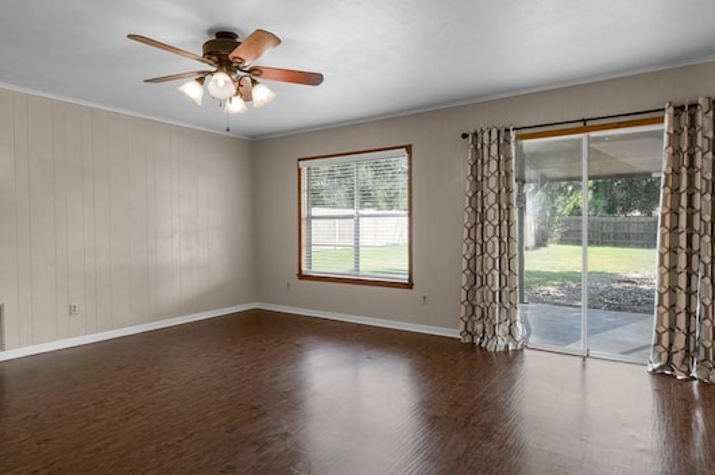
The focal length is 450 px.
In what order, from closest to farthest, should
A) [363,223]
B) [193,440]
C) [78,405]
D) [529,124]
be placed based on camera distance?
[193,440]
[78,405]
[529,124]
[363,223]

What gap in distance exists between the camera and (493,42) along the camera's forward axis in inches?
136

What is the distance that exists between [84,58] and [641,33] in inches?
172

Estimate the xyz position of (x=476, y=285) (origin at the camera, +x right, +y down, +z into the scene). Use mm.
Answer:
(1313, 528, 4928)

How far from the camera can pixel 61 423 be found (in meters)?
2.99

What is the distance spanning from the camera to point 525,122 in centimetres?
476

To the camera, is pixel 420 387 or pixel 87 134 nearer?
pixel 420 387

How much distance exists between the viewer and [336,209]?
6372 millimetres

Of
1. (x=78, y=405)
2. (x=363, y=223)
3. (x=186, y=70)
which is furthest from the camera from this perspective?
(x=363, y=223)

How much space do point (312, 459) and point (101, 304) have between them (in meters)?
3.81

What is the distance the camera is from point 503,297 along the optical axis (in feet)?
15.7

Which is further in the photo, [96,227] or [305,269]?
[305,269]

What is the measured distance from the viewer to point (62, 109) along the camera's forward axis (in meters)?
4.77

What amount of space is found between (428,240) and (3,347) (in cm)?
460

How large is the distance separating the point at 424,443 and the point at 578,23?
3005 millimetres

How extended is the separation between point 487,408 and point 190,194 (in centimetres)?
472

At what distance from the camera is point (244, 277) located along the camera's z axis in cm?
693

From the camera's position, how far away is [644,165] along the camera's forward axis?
14.0 feet

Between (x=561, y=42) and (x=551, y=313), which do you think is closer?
(x=561, y=42)

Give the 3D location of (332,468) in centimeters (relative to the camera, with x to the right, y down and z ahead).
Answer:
(-14, 126, 244)

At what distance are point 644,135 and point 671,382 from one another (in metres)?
2.24

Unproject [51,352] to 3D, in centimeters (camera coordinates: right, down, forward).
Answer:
(-320, 121, 463)

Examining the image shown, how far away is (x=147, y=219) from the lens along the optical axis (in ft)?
18.4
